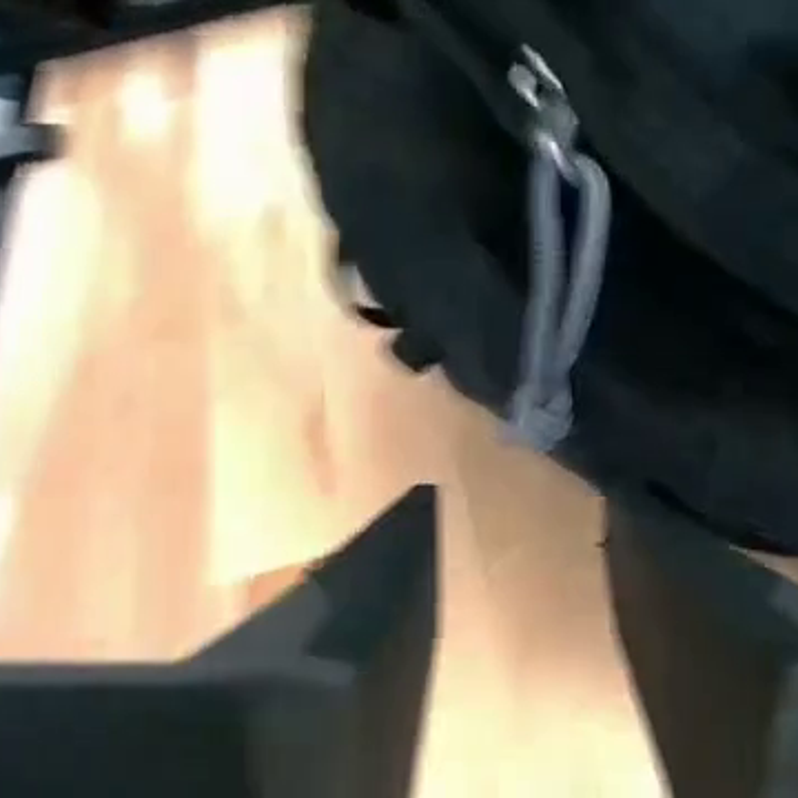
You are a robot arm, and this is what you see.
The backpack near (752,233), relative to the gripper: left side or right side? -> right
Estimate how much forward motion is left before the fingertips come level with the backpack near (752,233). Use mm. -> 22
